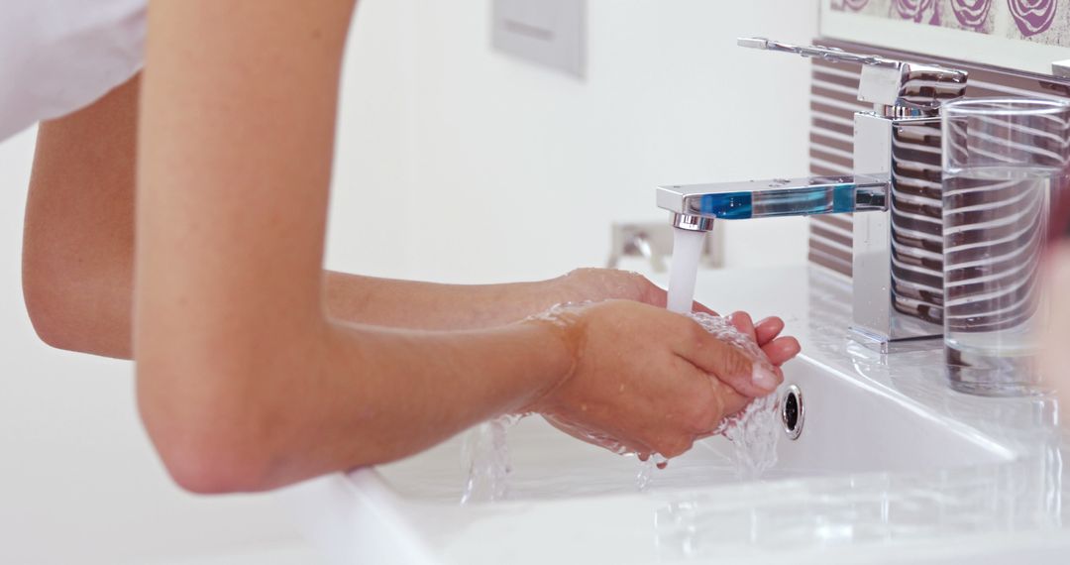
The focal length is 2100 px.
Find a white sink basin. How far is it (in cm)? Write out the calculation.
Pixel: (820, 448)
Edges: (384, 479), (1005, 448)
Span in pixels = √((1005 − 384)² + (479 − 448)²) = 622 px
True span ≈ 33.9 cm
Distance = focal length × true span ÷ span in pixels = 2100 × 33.9 ÷ 622 = 114.5 cm
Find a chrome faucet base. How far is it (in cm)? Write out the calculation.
Pixel: (867, 196)
Edges: (834, 51), (895, 350)
Span in pixels = √((895 − 834)² + (350 − 51)²) = 305 px
True span ≈ 16.5 cm
Distance = focal length × true span ÷ span in pixels = 2100 × 16.5 ÷ 305 = 113.6 cm
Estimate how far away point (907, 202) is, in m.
1.14
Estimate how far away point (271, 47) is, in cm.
85.7
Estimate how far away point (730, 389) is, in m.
1.08
